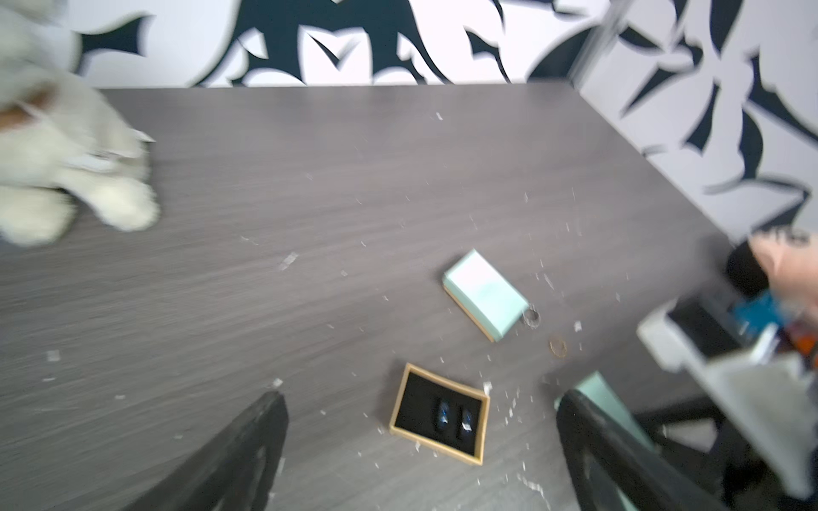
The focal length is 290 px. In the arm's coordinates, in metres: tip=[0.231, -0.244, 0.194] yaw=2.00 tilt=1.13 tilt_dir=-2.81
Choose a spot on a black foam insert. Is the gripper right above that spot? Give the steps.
Black foam insert: at (424, 394)
Where the gripper would land: (375, 449)
Error right in the image ≈ 0.039 m
Error up in the image ≈ 0.036 m
Image right, in the arm's axes = (cos(yaw), sin(yaw)) = (cos(2.00), sin(2.00)) = (-0.416, 0.909)
Image up, in the arm's axes = (-sin(yaw), cos(yaw)) = (-0.909, -0.416)
Move = error right · image right + error up · image up = 0.039 · (-0.416, 0.909) + 0.036 · (-0.909, -0.416) = (-0.049, 0.020) m
Goal = tip + move = (0.231, -0.244) + (-0.049, 0.020) = (0.182, -0.224) m
Distance to move = √((-0.049)² + 0.020²) = 0.053 m
Lined up (within 0.02 m)? 0.053 ≥ 0.02, so no
